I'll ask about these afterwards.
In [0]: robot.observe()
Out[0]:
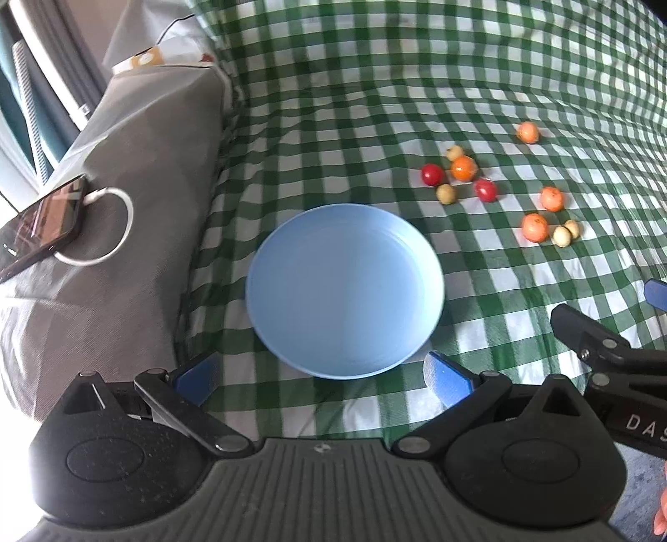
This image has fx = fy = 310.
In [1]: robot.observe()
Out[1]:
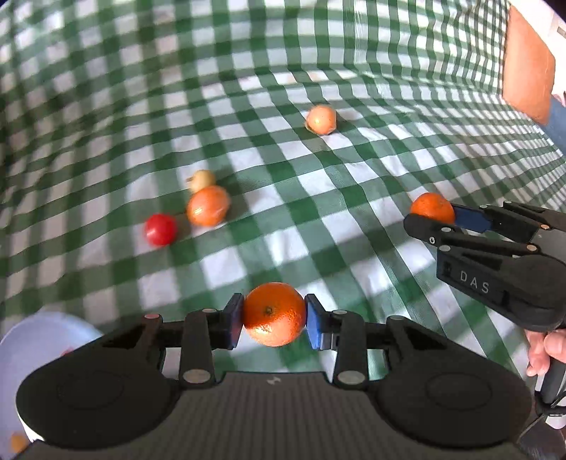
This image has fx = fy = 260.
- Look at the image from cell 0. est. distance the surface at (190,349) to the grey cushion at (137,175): 18.2 cm.
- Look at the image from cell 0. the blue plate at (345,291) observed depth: 31.0 cm.
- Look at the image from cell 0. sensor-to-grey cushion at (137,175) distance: 25.2 cm.
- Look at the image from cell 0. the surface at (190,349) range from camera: 28.6 cm.
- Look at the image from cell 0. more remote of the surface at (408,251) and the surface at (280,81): The surface at (280,81).
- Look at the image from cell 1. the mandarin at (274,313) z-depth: 12.7 cm.
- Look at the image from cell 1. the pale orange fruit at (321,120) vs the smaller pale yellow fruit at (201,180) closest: The smaller pale yellow fruit.
